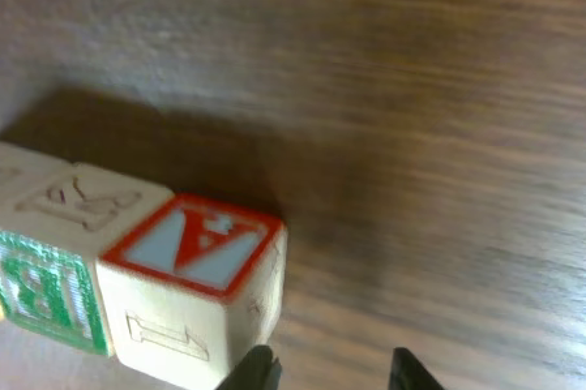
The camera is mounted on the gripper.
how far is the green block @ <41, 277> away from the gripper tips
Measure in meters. 0.064
